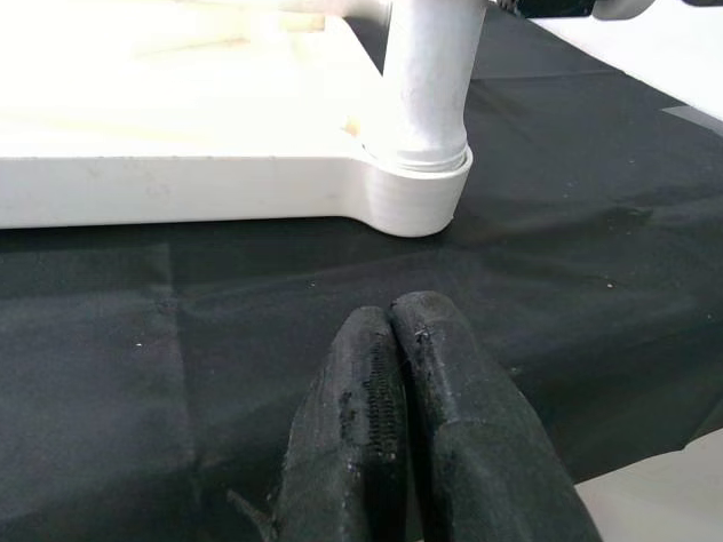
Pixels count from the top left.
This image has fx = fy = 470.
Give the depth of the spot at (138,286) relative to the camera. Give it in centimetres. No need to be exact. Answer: 20 centimeters
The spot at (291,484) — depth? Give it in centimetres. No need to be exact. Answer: 6 centimeters
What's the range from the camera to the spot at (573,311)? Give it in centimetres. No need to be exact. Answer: 23 centimeters
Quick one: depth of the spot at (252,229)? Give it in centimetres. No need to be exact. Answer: 24 centimeters
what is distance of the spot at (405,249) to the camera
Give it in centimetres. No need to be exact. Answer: 24 centimeters
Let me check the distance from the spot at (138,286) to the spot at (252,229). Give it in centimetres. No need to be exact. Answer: 6 centimeters
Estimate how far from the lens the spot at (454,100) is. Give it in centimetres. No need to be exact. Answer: 22 centimeters
